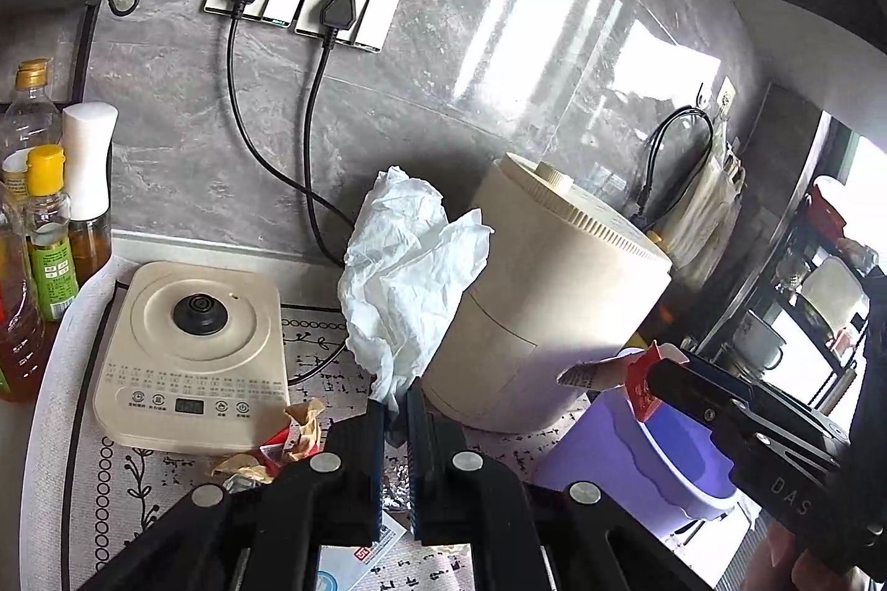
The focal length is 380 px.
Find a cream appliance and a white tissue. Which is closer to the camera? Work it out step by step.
Cream appliance: at (194, 367), depth ~ 29.7 cm
White tissue: at (410, 263), depth ~ 13.0 cm
Depths: 13.0 < 29.7
Closer: white tissue
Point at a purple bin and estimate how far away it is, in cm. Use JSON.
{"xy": [662, 470], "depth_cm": 19.8}
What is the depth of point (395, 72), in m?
0.345
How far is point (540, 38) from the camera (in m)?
0.350
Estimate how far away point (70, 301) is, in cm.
26.1
